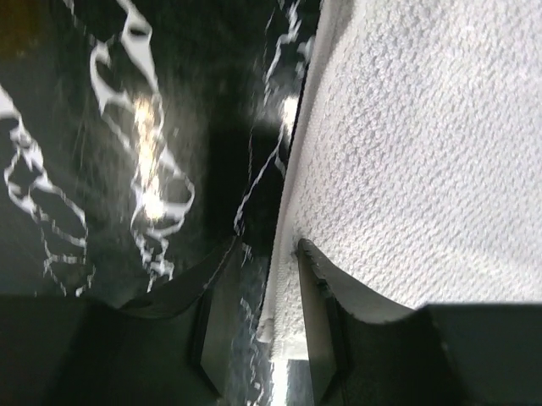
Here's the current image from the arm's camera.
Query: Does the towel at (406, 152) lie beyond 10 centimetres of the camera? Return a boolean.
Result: True
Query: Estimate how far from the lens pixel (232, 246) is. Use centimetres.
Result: 13.7 centimetres
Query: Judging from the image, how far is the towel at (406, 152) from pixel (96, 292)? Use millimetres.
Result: 153 millimetres
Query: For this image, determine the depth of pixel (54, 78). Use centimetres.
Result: 12.1 centimetres
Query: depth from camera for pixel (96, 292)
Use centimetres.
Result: 15.1 centimetres
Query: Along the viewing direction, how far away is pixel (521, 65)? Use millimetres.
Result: 135 millimetres
